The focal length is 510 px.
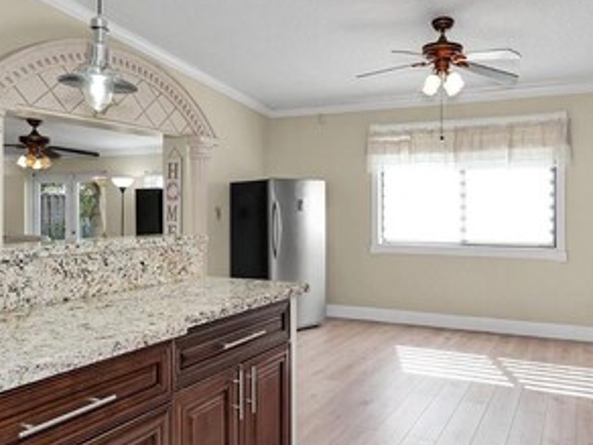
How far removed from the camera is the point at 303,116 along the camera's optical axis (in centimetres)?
611

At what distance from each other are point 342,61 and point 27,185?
7068 millimetres

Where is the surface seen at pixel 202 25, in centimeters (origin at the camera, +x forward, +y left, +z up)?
(377, 66, 144)

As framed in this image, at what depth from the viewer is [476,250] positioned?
5.23m

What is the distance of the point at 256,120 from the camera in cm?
609

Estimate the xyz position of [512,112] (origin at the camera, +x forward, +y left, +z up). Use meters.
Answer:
(4.97, -2.21, 1.11)

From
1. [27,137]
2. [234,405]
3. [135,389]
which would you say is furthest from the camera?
[27,137]

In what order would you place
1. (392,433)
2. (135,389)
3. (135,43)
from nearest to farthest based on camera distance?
(135,389) → (392,433) → (135,43)

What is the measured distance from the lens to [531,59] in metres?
4.08

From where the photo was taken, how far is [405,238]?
5.71m

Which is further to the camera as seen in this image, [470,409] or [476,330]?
[476,330]

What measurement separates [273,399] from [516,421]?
5.47 ft

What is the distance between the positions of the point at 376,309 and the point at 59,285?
13.9 ft

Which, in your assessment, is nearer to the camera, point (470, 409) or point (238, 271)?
point (470, 409)

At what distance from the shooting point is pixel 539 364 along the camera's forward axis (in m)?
4.05

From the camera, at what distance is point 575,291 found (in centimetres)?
474

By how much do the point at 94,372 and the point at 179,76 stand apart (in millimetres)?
3718

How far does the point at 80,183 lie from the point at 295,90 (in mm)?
5294

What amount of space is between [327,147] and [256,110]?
94cm

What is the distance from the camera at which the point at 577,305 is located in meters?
4.73

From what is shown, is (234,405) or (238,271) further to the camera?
(238,271)

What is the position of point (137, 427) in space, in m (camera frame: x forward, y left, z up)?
(1.59, 0.46, -0.60)

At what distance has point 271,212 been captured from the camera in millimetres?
5406
